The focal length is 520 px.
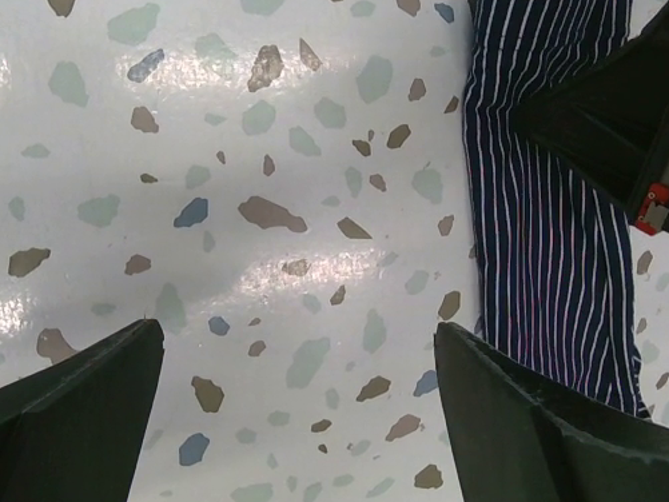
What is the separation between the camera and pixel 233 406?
0.756ft

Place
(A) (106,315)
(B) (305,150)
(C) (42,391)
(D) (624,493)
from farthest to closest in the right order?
1. (B) (305,150)
2. (A) (106,315)
3. (C) (42,391)
4. (D) (624,493)

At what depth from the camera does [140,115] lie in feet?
0.634

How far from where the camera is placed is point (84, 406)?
0.098 meters

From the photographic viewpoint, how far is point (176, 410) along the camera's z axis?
0.722 feet

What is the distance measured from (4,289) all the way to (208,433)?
102 mm

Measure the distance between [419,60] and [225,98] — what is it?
9.2 centimetres

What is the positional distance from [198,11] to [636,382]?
314 mm

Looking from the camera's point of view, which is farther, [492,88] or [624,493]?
[492,88]

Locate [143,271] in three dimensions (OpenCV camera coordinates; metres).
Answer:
(-0.075, 0.008, 0.204)

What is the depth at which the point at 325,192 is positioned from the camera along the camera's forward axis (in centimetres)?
22.9

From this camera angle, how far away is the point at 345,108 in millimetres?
226

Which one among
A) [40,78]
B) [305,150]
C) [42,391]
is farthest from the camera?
[305,150]

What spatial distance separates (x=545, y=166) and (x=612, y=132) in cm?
6.0

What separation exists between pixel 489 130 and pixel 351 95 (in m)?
0.073

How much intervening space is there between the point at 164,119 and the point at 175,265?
5.7 centimetres

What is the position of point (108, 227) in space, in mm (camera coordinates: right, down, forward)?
(-86, -9, 196)

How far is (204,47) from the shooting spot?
0.649 feet

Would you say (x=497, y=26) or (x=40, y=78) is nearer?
(x=40, y=78)

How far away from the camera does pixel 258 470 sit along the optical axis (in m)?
0.241

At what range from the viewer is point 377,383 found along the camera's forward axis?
0.851 feet

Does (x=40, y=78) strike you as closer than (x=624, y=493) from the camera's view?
No

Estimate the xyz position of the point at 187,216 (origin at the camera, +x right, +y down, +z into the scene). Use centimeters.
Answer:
(-5.9, -1.4, 20.7)
